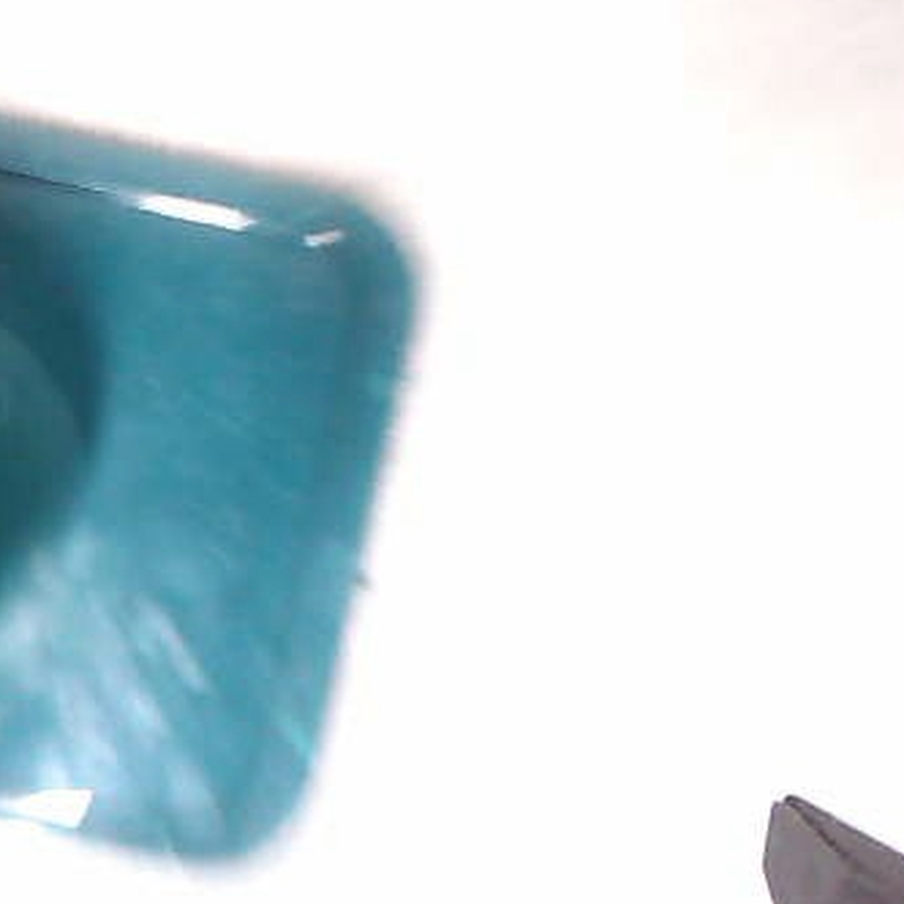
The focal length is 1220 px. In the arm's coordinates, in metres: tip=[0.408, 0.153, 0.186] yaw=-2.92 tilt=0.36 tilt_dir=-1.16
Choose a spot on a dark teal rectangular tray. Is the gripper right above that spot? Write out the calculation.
Dark teal rectangular tray: at (162, 330)
Spot straight below the gripper: (360, 661)
Error right in the image ~ -0.045 m
Error up in the image ~ 0.075 m
Image right, in the arm's axes = (cos(yaw), sin(yaw)) = (cos(-2.92), sin(-2.92)) = (-0.976, -0.220)
Image up, in the arm's axes = (-sin(yaw), cos(yaw)) = (0.220, -0.976)
Move = error right * image right + error up * image up = -0.045 * (-0.976, -0.220) + 0.075 * (0.220, -0.976) = (0.060, -0.063) m
Goal = tip + move = (0.408, 0.153) + (0.060, -0.063) = (0.468, 0.090) m
Length of the move = sqrt(0.060**2 + (-0.063)**2) = 0.087 m
Lined up (within 0.02 m)? 0.087 >= 0.02, so no
